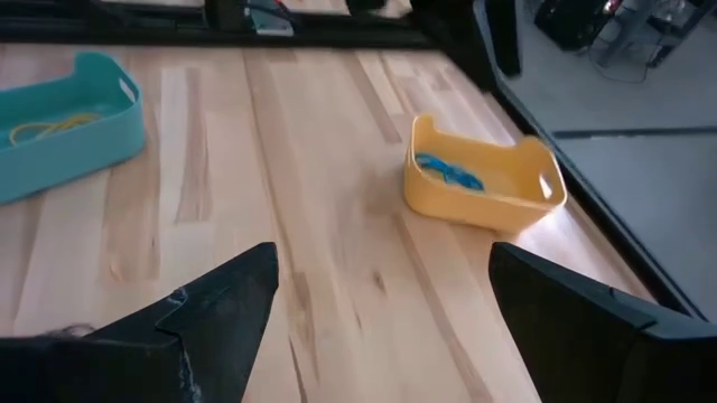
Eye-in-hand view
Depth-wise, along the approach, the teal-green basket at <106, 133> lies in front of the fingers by 0.207 m.
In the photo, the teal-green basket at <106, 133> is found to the left of the gripper.
